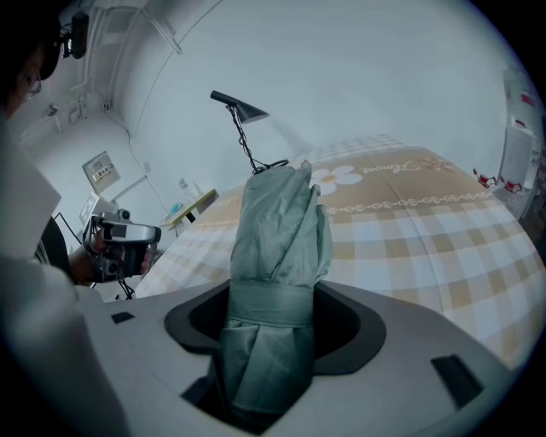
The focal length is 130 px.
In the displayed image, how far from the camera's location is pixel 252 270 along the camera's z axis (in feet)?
0.277

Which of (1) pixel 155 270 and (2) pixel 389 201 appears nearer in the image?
(2) pixel 389 201

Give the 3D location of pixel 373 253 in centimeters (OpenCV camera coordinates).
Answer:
(13.5, 5.0, 14.0)

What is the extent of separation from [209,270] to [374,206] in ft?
1.159

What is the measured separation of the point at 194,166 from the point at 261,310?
1.613m

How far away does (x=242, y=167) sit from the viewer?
1.099 meters

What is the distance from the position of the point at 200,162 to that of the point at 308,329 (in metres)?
1.539

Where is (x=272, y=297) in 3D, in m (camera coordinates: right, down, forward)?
(0.001, 0.053, 0.076)

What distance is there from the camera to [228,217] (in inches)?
17.10

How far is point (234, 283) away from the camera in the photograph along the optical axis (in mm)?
85

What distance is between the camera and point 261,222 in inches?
3.78

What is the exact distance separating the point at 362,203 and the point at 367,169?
0.548ft

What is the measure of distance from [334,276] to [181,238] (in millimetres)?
576

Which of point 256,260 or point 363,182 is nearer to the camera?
point 256,260

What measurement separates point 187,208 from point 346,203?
4.594ft

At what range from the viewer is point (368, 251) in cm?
14.6

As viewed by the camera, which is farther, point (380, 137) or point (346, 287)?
point (380, 137)

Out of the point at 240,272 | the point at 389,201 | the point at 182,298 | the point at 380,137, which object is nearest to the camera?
the point at 182,298

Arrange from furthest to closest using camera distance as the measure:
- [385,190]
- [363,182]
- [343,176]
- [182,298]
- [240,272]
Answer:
[343,176] → [363,182] → [385,190] → [240,272] → [182,298]

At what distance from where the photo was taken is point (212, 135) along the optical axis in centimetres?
97.3

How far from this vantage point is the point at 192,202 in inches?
52.43

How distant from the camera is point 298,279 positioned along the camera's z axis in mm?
82

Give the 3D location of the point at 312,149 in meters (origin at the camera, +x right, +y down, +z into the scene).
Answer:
(0.261, -0.417, 0.732)
